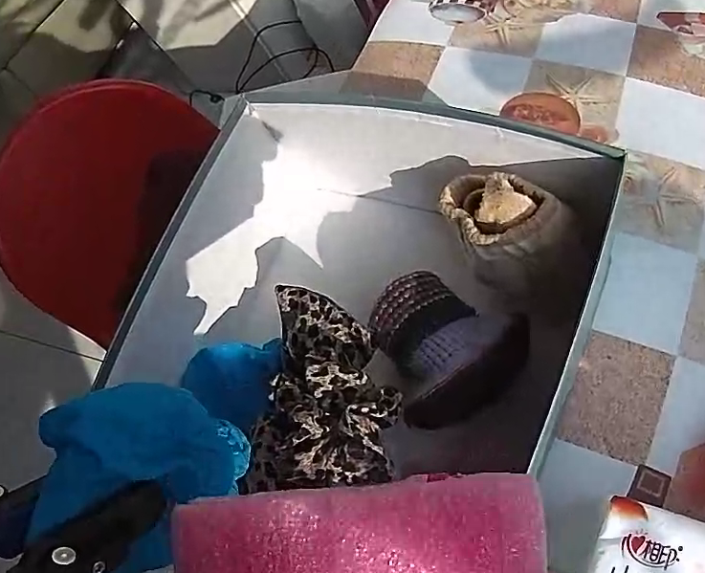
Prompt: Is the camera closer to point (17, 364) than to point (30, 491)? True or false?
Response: False.

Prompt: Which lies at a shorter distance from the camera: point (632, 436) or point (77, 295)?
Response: Looks like point (632, 436).

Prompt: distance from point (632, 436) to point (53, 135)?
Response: About 66.4 centimetres apart.

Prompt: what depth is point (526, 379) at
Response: It's roughly 29.8 centimetres from the lens.

